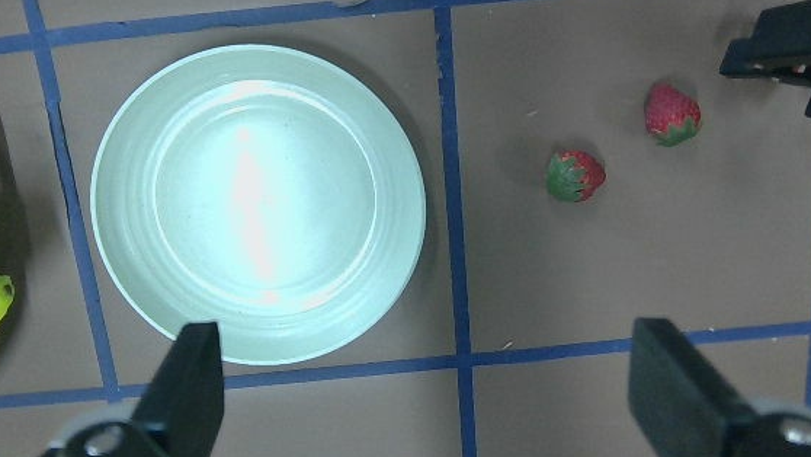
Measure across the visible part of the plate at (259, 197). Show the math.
Real size ≈ 19.7 cm
Edges: (102, 140), (413, 266)
Size in pixels = sqrt((413 - 102)^2 + (266 - 140)^2) = 336 px
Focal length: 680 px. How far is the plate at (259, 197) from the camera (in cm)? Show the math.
Depth = focal length * real size / size in pixels = 680 * 19.7 / 336 = 39.9 cm
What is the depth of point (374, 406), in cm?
46.6
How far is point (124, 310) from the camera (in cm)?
44.5
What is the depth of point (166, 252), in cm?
42.3
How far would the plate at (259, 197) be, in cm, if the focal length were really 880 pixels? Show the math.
Depth = focal length * real size / size in pixels = 880 * 19.7 / 336 = 51.6 cm
